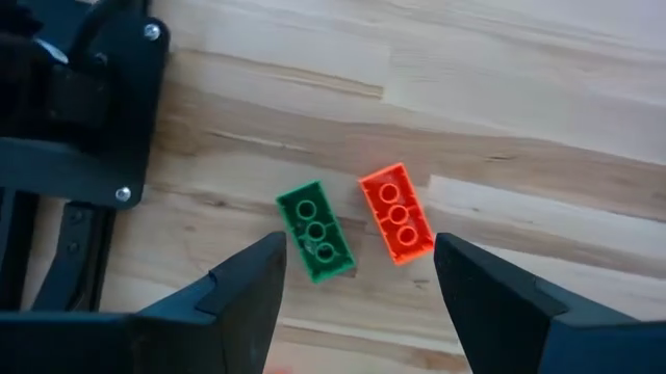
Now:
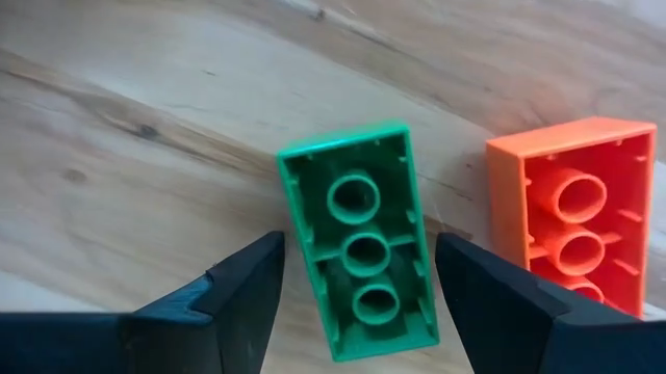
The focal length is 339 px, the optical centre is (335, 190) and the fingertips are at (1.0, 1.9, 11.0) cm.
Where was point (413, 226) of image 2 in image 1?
[330, 217]
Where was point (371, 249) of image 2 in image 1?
[317, 229]
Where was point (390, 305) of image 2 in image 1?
[331, 254]
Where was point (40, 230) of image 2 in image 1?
[173, 256]
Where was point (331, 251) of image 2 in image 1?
[302, 234]
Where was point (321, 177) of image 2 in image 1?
[292, 204]
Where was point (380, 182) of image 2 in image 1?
[315, 203]
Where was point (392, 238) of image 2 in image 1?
[325, 224]
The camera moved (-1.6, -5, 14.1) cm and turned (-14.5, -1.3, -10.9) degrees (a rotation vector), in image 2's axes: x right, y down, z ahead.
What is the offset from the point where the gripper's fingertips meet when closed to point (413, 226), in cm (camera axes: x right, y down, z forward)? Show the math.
Same point in image 1: (330, 217)
Lens distortion: small
With the camera's turn undone = (330, 217) rotated by (14.5, 1.3, 10.9) degrees = (341, 130)
Shift in y = 130 - 226 = -96 px
Pixels from centre = 130 - 190 = -60 px
Depth = (focal length · move down - pixels from centre · move ahead) / shift = (339 · (-5) - (-60) · 14.1) / (-96) = (-1695 - (-846)) / (-96) = -849 / (-96) = 8.8 cm
Right of the camera = (x - centre x) · depth / focal length = (413 - 335) · 8.8 / 339 = 2.0 cm
Down from the camera = (y - centre y) · depth / focal length = (226 - 190) · 8.8 / 339 = 0.9 cm
Offset = (right, down, depth) - fingertips = (2.0, 0.9, 8.8) - (1.0, 1.9, 11.0) = (1.0, -1.0, -2.2) cm
Is that point where the fingertips would close? maybe
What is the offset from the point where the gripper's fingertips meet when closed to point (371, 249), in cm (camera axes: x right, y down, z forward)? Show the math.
Same point in image 1: (317, 229)
Lens distortion: small
With the camera's turn undone = (317, 229) rotated by (14.5, 1.3, 10.9) degrees = (326, 140)
Shift in y = 140 - 249 = -109 px
Pixels from centre = 140 - 190 = -50 px
Depth = (focal length · move down - pixels from centre · move ahead) / shift = (339 · (-5) - (-50) · 14.1) / (-109) = (-1695 - (-705)) / (-109) = -990 / (-109) = 9.1 cm
Right of the camera = (x - centre x) · depth / focal length = (371 - 335) · 9.1 / 339 = 1.0 cm
Down from the camera = (y - centre y) · depth / focal length = (249 - 190) · 9.1 / 339 = 1.6 cm
Offset = (right, down, depth) - fingertips = (1.0, 1.6, 9.1) - (1.0, 1.9, 11.0) = (0.0, -0.3, -1.9) cm
Is that point where the fingertips would close? yes
